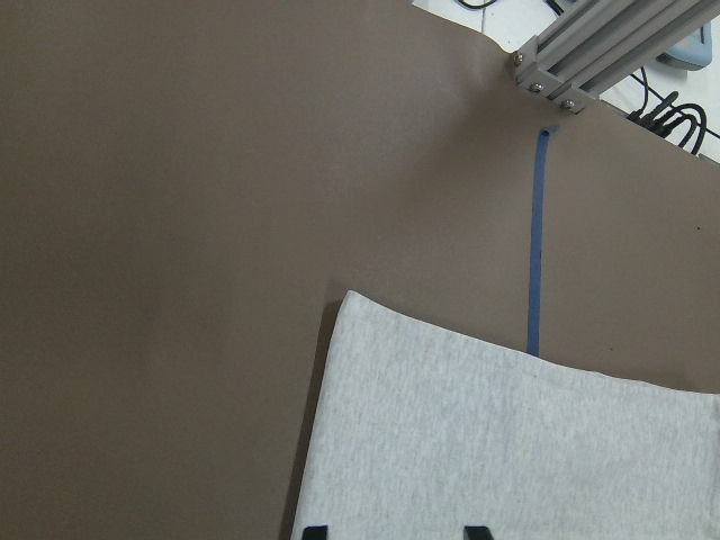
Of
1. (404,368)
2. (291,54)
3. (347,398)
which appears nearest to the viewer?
(347,398)

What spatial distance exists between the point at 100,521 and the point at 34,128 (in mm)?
186

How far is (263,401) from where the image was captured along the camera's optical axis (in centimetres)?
26.8

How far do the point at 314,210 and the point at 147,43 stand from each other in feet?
0.43

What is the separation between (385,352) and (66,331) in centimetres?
16.2

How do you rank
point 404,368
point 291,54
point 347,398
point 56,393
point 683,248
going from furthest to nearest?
point 683,248 > point 291,54 > point 404,368 > point 347,398 > point 56,393

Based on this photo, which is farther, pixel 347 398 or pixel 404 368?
pixel 404 368

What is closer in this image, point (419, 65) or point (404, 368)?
point (404, 368)

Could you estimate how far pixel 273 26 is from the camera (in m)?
0.33

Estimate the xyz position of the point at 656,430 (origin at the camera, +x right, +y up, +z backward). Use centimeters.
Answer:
(21.3, -11.3, -37.7)

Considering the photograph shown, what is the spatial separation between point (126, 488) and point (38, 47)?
0.728 feet

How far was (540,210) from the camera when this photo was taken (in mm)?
387

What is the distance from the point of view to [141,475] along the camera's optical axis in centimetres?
23.6

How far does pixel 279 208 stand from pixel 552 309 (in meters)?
0.20

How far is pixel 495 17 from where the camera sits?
587mm

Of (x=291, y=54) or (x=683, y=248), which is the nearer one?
(x=291, y=54)

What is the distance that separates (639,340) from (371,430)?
0.24 m

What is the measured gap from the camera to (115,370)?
0.24 metres

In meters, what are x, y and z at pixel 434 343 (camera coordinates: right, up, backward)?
(0.045, -0.043, -0.316)

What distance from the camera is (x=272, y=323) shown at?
280mm

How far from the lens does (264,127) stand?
1.012 ft

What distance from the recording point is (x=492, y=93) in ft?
1.30

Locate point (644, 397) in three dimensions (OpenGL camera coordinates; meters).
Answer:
(0.206, -0.090, -0.379)
